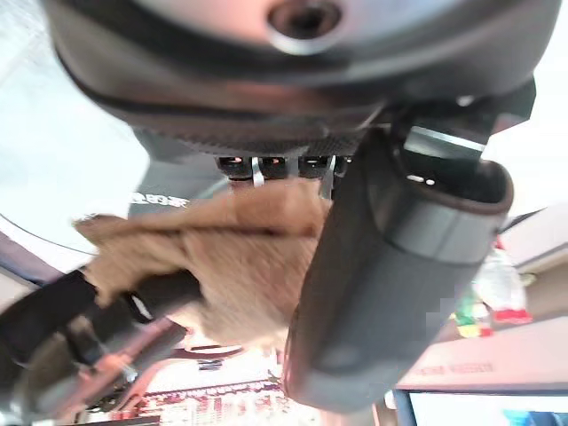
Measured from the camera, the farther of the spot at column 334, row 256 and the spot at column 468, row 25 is the spot at column 334, row 256.
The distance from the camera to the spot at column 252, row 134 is 6.7 centimeters.
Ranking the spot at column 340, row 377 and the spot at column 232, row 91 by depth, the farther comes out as the spot at column 340, row 377.
